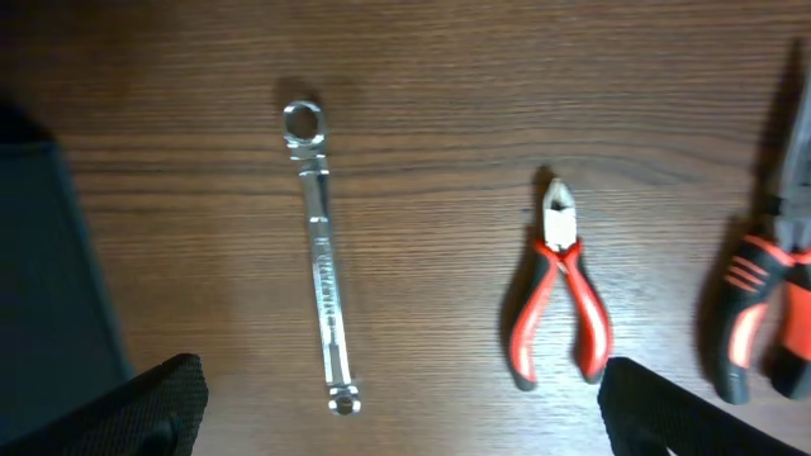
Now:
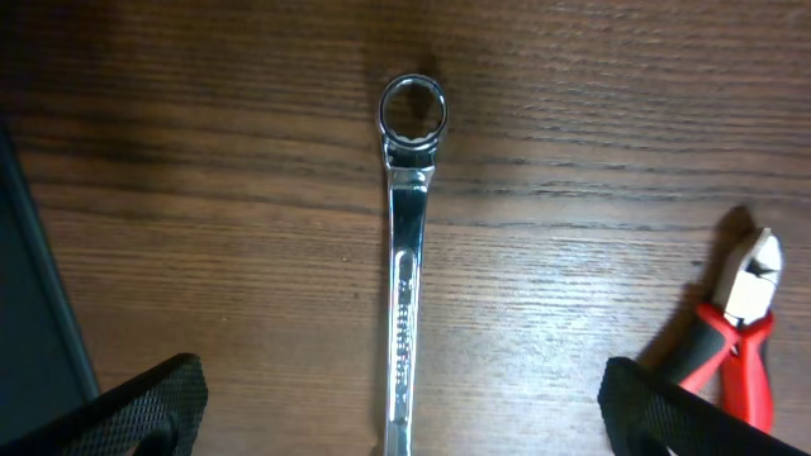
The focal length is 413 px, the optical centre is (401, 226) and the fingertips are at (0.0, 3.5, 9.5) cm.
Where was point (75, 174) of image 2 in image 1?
[106, 186]
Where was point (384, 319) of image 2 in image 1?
[312, 272]
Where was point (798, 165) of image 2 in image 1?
[571, 134]
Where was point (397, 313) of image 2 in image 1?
[319, 267]
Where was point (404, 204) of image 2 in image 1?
[308, 186]
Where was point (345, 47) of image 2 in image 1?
[263, 89]
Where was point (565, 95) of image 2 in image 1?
[405, 104]
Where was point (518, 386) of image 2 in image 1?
[424, 320]
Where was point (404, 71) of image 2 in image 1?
[301, 100]
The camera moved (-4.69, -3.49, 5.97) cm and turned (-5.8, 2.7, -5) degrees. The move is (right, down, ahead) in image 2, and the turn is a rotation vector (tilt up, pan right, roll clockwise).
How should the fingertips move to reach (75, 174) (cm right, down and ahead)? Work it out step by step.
Match in image 1: (106, 186)
Lens distortion: small
Corrected for the turn = (106, 186) rotated by (5.8, -2.7, 5) degrees = (76, 113)
Shift in y = 113 - 174 = -61 px
Pixels from centre = 113 - 226 = -113 px
Depth = (focal length × move down - pixels from centre × move ahead) / shift = (413 × (-3.49) - (-113) × 5.97) / (-61) = (-1441.37 - (-674.61)) / (-61) = -766.76 / (-61) = 12.6 cm
Right of the camera = (x - centre x) × depth / focal length = (75 - 401) × 12.6 / 413 = -9.9 cm
Down from the camera = (y - centre y) × depth / focal length = (174 - 226) × 12.6 / 413 = -1.6 cm
Offset = (right, down, depth) - fingertips = (-9.9, -1.6, 12.6) - (0.0, 3.5, 9.5) = (-9.9, -5.1, 3.1) cm
Is that point where the fingertips would close? no
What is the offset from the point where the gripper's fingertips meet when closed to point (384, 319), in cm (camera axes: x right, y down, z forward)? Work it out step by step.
Match in image 1: (312, 272)
Lens distortion: small
Corrected for the turn = (312, 272) rotated by (5.8, -2.7, 5) degrees = (290, 222)
Shift in y = 222 - 319 = -97 px
Pixels from centre = 222 - 226 = -4 px
Depth = (focal length × move down - pixels from centre × move ahead) / shift = (413 × (-3.49) - (-4) × 5.97) / (-97) = (-1441.37 - (-23.88)) / (-97) = -1417.49 / (-97) = 14.6 cm
Right of the camera = (x - centre x) × depth / focal length = (384 - 401) × 14.6 / 413 = -0.6 cm
Down from the camera = (y - centre y) × depth / focal length = (319 - 226) × 14.6 / 413 = 3.3 cm
Offset = (right, down, depth) - fingertips = (-0.6, 3.3, 14.6) - (0.0, 3.5, 9.5) = (-0.6, -0.2, 5.1) cm
Is that point where the fingertips would close? no
